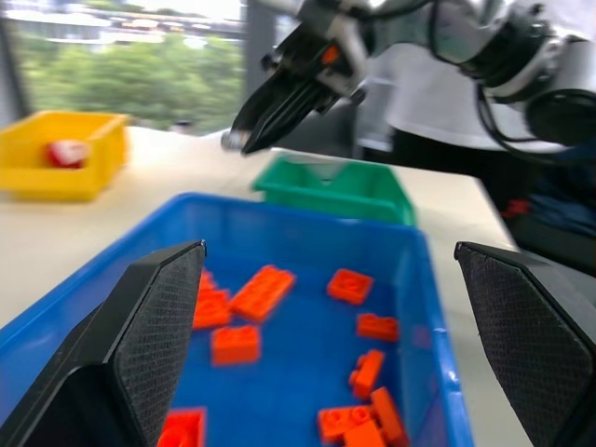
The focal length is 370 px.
3D distance between the spot at pixel 426,271 and the spot at pixel 171,386 ... 23.3 cm.
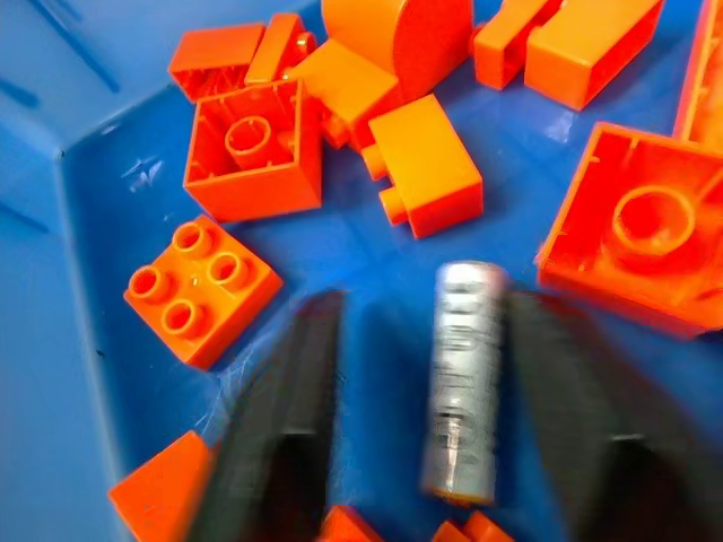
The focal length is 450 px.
3D distance between the spot at pixel 148,396 and the spot at pixel 452,385 ... 7.7 cm.
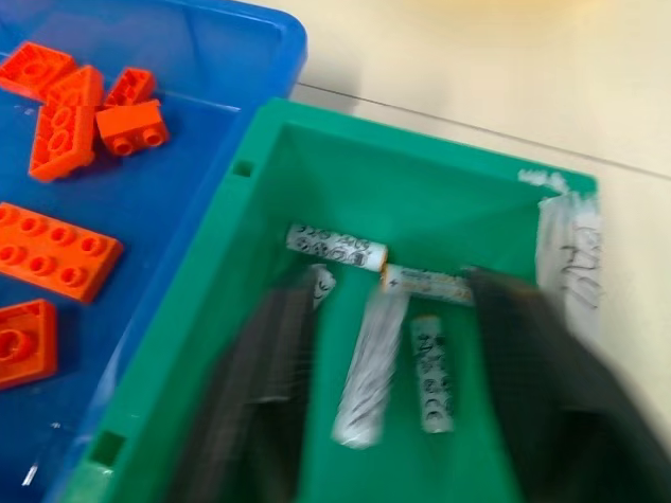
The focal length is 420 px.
3D distance between the spot at pixel 290,21 and the spot at pixel 439,376 ... 17.4 cm.
